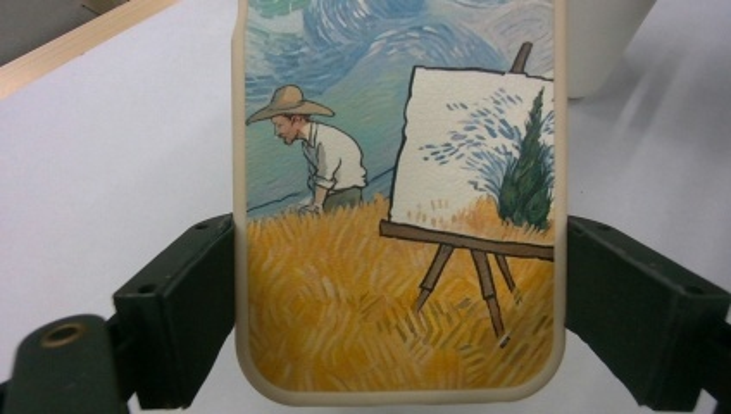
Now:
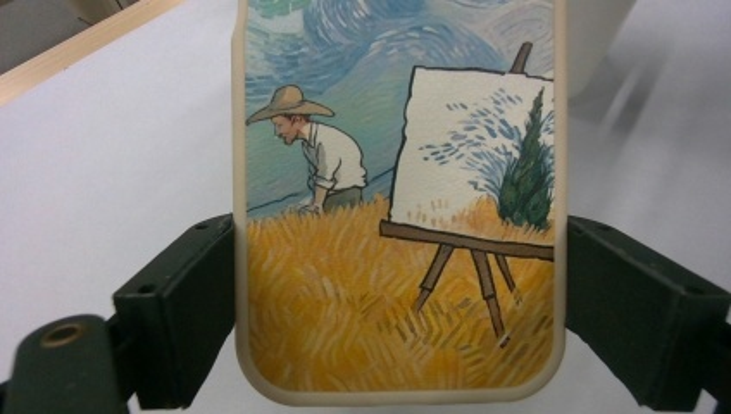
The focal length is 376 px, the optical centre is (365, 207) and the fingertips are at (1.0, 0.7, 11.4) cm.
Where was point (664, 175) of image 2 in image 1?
[679, 174]
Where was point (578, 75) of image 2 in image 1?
[594, 75]
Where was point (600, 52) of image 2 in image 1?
[617, 52]
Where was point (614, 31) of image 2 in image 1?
[632, 32]
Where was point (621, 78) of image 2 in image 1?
[636, 78]
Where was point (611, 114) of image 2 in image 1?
[626, 113]
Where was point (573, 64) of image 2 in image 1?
[577, 64]
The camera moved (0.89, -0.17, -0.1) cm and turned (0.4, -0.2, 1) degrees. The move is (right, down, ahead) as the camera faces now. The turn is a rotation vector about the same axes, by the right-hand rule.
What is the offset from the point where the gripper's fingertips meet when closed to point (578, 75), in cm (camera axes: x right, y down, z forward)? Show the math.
In image 1: (594, 75)
Lens distortion: small
With the camera's turn undone = (594, 75) rotated by (-0.4, 0.2, -1) degrees = (593, 74)
Shift in x = 593 - 578 = 15 px
Pixels from centre = 593 - 365 = 228 px
Depth = (focal length * move right - pixels from centre * move ahead) / shift = (376 * 0.89 - 228 * (-0.1)) / 15 = (334.64 - (-22.8)) / 15 = 357.44 / 15 = 23.8 cm
Right of the camera: about 13.6 cm
Down from the camera: about -8.5 cm
Offset = (right, down, depth) - fingertips = (13.6, -8.5, 23.8) - (1.0, 0.7, 11.4) = (12.6, -9.2, 12.4) cm
Between the fingers? no
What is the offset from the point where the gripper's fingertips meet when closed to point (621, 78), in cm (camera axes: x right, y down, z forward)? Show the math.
In image 1: (636, 78)
Lens distortion: small
With the camera's turn undone = (636, 78) rotated by (-0.4, 0.2, -1) degrees = (635, 76)
Shift in x = 635 - 621 = 14 px
Pixels from centre = 635 - 365 = 270 px
Depth = (focal length * move right - pixels from centre * move ahead) / shift = (376 * 0.89 - 270 * (-0.1)) / 14 = (334.64 - (-27)) / 14 = 361.64 / 14 = 25.8 cm
Right of the camera: about 17.8 cm
Down from the camera: about -9.0 cm
Offset = (right, down, depth) - fingertips = (17.8, -9.0, 25.8) - (1.0, 0.7, 11.4) = (16.8, -9.7, 14.4) cm
Between the fingers? no
